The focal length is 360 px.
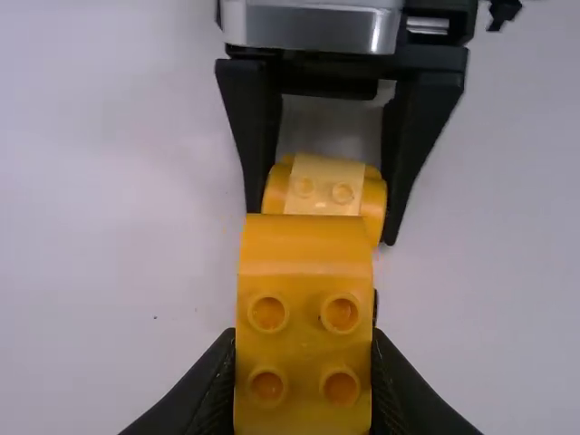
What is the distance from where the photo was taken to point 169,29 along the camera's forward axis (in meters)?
0.231

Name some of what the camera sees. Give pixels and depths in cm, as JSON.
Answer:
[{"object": "yellow block", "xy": [304, 312], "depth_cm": 8.2}]

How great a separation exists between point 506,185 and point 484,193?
13 millimetres

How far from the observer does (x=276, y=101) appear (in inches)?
6.85

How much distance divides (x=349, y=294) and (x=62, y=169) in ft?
0.668

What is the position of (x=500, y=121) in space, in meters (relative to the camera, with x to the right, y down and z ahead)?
(0.116, -0.056, 0.200)

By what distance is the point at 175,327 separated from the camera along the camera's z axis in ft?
0.593

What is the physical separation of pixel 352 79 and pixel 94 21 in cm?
18.6

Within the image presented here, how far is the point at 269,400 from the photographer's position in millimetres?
81

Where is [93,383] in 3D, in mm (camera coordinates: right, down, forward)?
(-102, 82, 176)

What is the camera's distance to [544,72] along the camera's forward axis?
206 mm

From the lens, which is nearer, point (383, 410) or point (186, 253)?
point (383, 410)

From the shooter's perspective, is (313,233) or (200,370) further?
(313,233)

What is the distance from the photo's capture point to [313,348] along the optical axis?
81 millimetres

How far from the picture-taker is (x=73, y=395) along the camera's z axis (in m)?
0.175

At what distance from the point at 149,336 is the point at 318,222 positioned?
5.17 inches

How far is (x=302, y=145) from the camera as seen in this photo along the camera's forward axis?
203 millimetres

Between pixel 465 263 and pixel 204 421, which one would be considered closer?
pixel 204 421
